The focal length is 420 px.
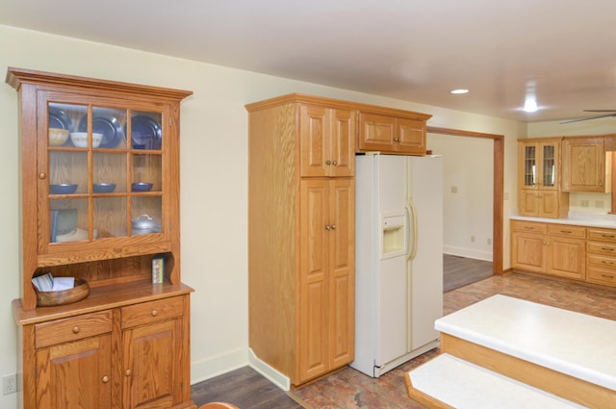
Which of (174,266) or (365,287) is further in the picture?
(365,287)

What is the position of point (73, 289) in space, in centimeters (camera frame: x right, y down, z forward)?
(-130, 47, 235)

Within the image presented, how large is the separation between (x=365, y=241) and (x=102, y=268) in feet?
6.12

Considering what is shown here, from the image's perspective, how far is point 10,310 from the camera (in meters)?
2.43

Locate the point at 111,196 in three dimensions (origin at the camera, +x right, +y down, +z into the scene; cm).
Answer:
(-115, -4, 246)

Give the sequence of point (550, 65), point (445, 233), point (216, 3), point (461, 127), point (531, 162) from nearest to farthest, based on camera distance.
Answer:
point (216, 3), point (550, 65), point (461, 127), point (531, 162), point (445, 233)

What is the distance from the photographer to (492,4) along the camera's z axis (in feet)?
6.67

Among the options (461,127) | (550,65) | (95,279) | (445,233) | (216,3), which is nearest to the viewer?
(216,3)

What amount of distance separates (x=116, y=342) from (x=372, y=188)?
6.54 feet

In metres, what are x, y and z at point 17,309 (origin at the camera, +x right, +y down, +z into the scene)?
(-1.56, 0.56, 2.27)

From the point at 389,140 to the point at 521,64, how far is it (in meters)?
1.11

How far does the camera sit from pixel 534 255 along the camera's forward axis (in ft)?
20.5

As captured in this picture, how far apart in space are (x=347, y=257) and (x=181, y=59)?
1902mm

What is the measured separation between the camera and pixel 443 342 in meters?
2.08

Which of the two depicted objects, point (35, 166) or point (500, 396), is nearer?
point (500, 396)

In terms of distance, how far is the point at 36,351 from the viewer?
213 cm

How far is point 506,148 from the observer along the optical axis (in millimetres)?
6328

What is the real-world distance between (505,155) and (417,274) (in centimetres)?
367

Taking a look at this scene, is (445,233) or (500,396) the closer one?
(500,396)

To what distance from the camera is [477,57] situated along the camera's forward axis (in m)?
2.92

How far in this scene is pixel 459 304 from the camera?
501cm

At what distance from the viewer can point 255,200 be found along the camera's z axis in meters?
3.31

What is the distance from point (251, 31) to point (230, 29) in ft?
0.39
